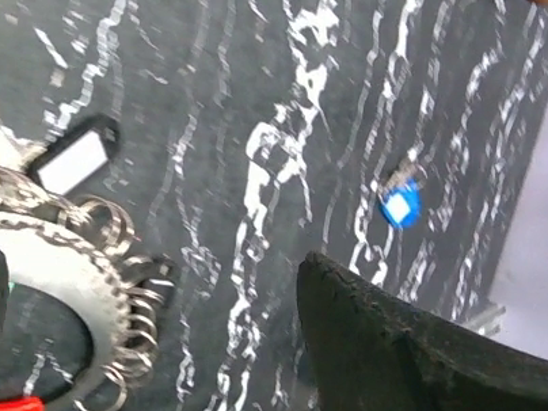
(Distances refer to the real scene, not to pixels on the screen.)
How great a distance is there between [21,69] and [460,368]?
0.170 meters

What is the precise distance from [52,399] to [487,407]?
0.226m

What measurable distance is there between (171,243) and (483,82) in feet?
1.236

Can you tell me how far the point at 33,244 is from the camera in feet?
0.701

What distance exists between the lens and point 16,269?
0.211m

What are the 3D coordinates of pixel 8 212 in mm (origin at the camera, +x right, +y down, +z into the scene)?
(-97, 3, 202)

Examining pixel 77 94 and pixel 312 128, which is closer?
pixel 77 94

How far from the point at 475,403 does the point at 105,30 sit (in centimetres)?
18.8

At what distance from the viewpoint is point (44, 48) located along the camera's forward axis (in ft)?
0.637

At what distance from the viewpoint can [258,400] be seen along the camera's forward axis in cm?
40.2

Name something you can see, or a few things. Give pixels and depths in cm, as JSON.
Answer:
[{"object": "white-labelled tag", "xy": [76, 155], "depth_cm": 21.8}]

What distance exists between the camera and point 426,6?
1.382ft

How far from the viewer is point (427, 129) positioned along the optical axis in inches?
19.09

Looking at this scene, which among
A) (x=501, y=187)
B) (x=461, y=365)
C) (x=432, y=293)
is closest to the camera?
(x=461, y=365)

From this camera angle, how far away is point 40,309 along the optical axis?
0.228 metres

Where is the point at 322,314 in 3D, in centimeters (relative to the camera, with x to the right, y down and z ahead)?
(0.9, 2.3, 12.8)

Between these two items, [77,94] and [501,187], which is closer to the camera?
[77,94]

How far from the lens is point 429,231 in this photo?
55.9 centimetres
